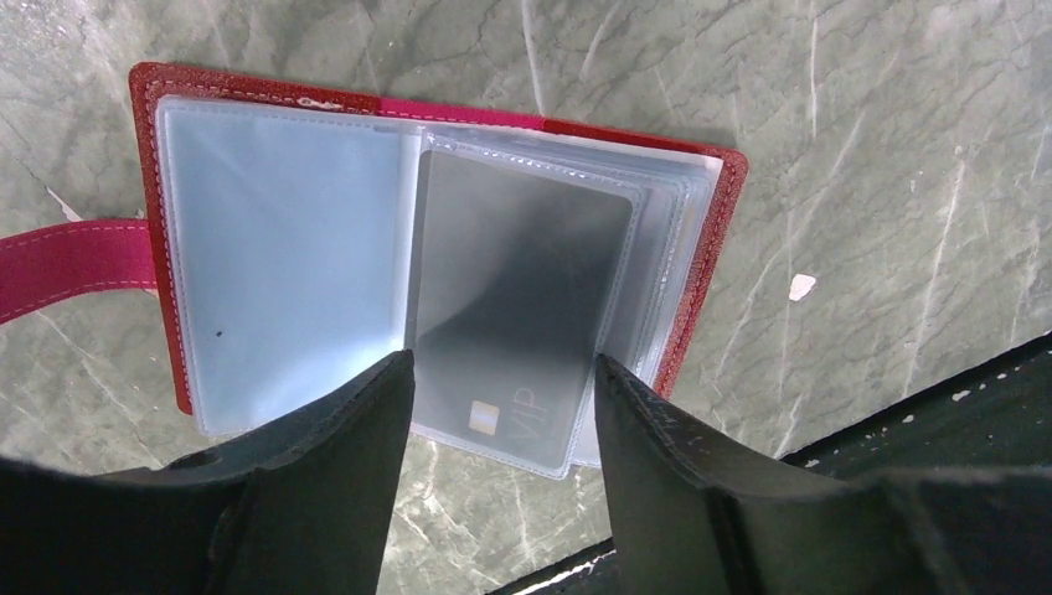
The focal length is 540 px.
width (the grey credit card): 5 centimeters
